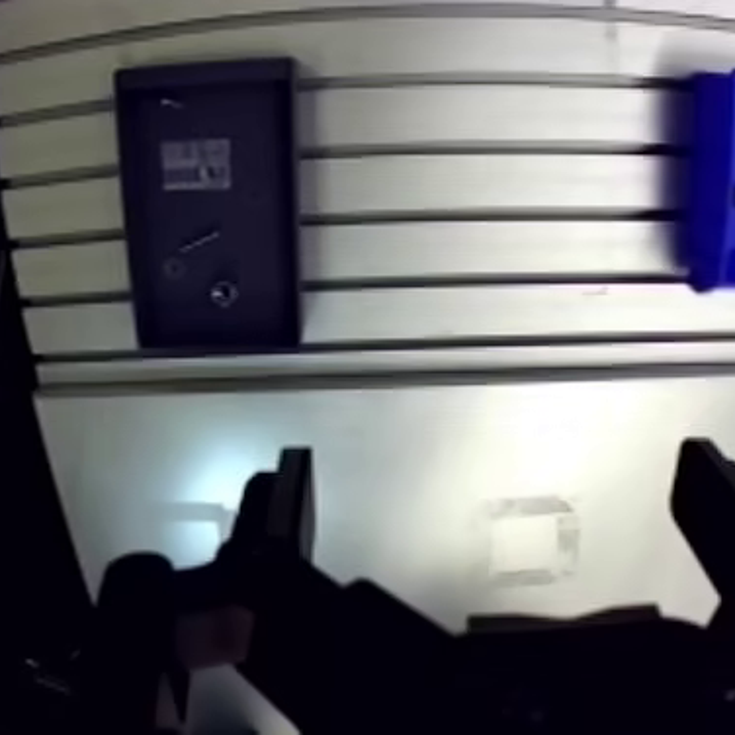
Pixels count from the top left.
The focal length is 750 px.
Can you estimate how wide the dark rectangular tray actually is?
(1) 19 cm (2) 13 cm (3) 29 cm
(2) 13 cm
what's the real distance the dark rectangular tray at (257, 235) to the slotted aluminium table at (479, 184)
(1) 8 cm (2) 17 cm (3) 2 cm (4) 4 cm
(2) 17 cm
